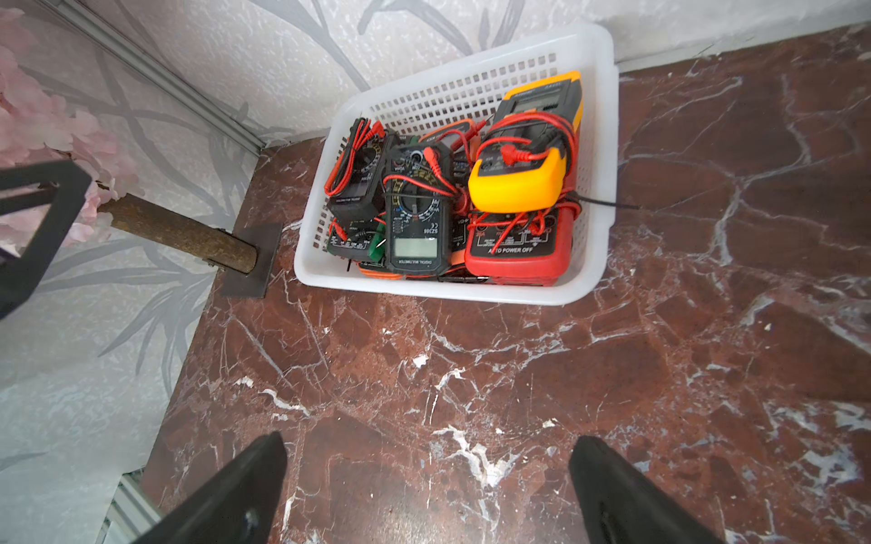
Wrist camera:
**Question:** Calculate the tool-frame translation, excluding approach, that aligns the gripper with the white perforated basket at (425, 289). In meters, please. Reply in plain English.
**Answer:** The in-plane displacement from the gripper axis to the white perforated basket at (425, 289) amounts to 0.002 meters to the left and 0.055 meters down.

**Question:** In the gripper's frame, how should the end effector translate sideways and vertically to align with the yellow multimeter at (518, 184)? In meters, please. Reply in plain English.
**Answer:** The alignment correction needed for the yellow multimeter at (518, 184) in the gripper frame is 0.063 meters to the right and 0.045 meters up.

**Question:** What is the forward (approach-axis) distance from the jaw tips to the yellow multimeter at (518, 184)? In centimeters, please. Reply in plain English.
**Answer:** The forward offset of the yellow multimeter at (518, 184) from the gripper's fingertips along the gripper's pointing direction is 15.2 centimeters.

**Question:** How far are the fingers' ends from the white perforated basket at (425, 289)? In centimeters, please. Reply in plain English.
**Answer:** Measured at the fingertips, my distance to the white perforated basket at (425, 289) is 20.1 centimeters.

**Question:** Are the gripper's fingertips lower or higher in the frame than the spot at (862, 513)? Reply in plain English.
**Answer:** In the frame, the gripper's fingertips appear higher than the spot at (862, 513).

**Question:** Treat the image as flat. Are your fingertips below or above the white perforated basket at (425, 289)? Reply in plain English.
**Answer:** The fingertips appear below the white perforated basket at (425, 289) in the image.

